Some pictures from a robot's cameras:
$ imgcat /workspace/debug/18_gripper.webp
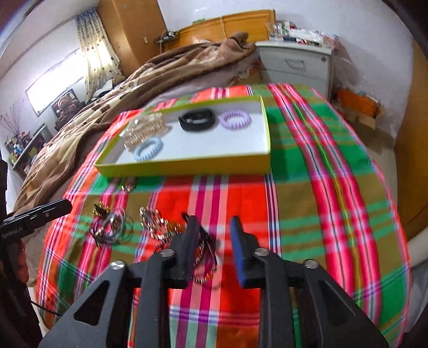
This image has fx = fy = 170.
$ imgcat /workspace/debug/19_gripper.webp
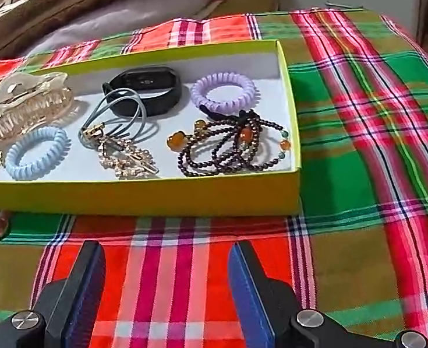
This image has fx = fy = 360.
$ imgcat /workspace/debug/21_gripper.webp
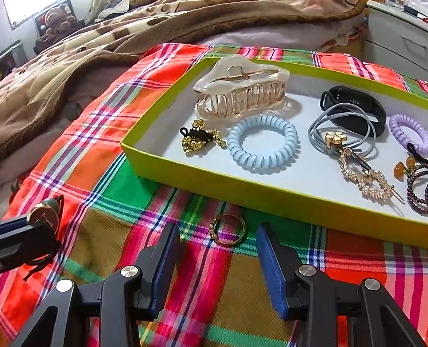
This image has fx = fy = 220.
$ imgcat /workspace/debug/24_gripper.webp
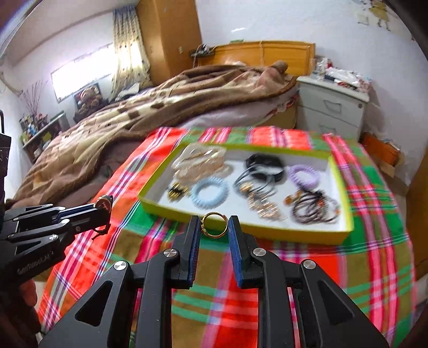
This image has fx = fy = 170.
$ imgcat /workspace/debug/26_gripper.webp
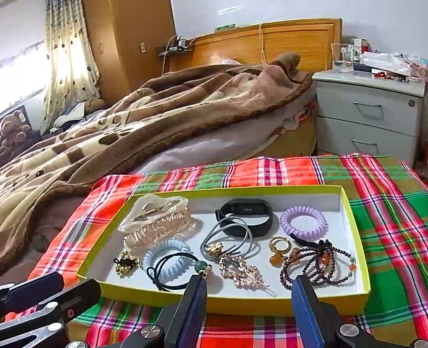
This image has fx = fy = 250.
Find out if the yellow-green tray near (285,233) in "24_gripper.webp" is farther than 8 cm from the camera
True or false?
True
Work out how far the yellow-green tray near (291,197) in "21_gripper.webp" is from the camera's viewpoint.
The distance between the lens and the yellow-green tray near (291,197) in "21_gripper.webp" is 10.8 cm.
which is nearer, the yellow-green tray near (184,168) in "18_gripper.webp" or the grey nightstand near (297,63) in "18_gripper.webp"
Comparing the yellow-green tray near (184,168) in "18_gripper.webp" with the grey nightstand near (297,63) in "18_gripper.webp", the nearer to the camera is the yellow-green tray.
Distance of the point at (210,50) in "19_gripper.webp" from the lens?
The photo places the point at (210,50) in "19_gripper.webp" at a depth of 28.7 cm.
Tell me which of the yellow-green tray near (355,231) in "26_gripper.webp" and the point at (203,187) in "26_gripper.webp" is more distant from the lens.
As for the yellow-green tray near (355,231) in "26_gripper.webp" and the point at (203,187) in "26_gripper.webp", the farther away is the point at (203,187) in "26_gripper.webp".
